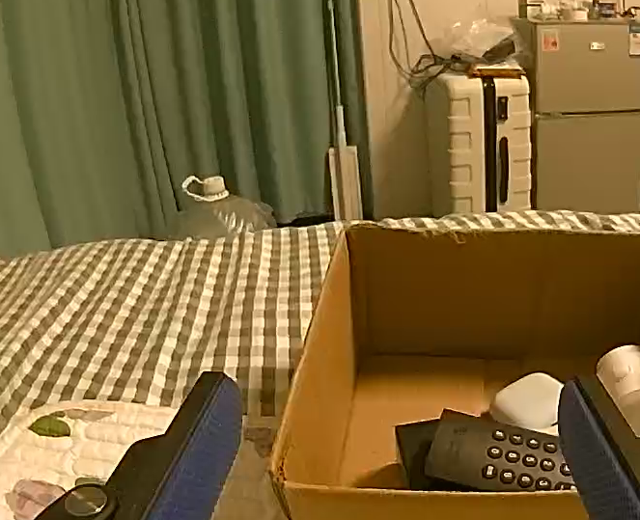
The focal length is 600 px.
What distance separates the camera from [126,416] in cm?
37.4

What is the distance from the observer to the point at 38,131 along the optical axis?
59.10 inches

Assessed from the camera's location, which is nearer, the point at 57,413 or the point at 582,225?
the point at 57,413

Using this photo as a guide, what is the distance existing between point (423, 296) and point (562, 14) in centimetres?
168.7

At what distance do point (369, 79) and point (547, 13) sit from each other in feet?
2.286

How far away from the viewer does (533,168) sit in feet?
5.922

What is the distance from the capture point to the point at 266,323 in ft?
1.504

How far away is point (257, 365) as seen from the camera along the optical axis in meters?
0.418

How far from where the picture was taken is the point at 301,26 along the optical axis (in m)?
2.092

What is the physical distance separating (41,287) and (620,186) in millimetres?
1825

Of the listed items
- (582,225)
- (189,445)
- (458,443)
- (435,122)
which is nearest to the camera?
(189,445)

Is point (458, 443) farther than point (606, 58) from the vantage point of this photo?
No

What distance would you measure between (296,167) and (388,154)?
36.4 centimetres

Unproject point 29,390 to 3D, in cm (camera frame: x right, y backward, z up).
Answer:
(-21.6, -39.4, -9.6)

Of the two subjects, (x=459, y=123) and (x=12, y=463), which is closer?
(x=12, y=463)

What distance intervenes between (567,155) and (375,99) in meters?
0.745

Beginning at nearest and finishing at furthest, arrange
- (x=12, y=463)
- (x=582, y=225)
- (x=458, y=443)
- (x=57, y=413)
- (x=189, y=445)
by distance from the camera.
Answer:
1. (x=189, y=445)
2. (x=458, y=443)
3. (x=12, y=463)
4. (x=57, y=413)
5. (x=582, y=225)

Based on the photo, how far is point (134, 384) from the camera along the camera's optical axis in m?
0.407

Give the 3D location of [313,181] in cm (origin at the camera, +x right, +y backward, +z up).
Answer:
(-2.9, -233.2, 30.6)

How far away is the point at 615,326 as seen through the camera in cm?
37.2

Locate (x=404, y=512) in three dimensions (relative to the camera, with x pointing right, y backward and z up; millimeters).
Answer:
(32, -224, -103)

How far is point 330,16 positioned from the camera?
2086mm

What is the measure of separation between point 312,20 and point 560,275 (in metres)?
1.946
